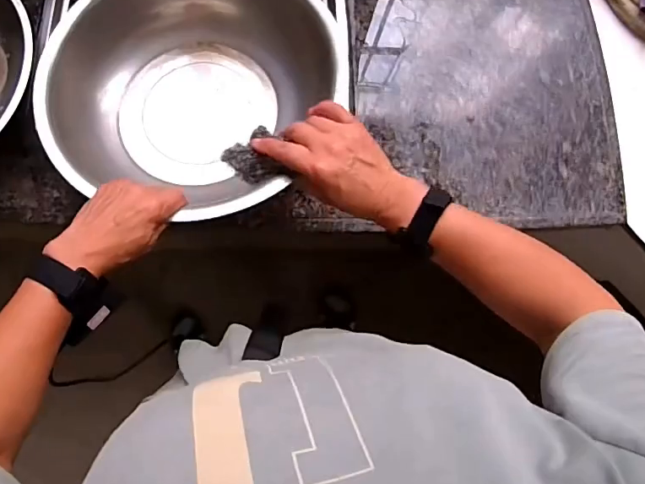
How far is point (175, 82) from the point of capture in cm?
60.0

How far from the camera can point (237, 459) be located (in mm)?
232

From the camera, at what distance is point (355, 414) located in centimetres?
25.4

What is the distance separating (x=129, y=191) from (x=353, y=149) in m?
0.201

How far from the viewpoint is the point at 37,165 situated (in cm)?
55.7

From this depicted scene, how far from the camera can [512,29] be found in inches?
24.96

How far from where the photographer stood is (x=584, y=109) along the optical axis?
0.637 meters

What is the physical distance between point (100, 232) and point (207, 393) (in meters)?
0.196

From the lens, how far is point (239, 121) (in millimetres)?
591

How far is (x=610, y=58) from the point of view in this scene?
64.4 cm

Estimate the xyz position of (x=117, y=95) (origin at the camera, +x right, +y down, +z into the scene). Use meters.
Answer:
(-0.241, -0.171, 0.563)

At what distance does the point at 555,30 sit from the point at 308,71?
0.379 metres

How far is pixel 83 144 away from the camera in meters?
0.499

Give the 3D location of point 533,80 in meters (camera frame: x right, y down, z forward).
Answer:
(0.288, -0.199, 0.631)

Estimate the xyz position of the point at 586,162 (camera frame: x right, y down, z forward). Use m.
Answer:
(0.359, -0.090, 0.630)

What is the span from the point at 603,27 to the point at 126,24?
26.19 inches
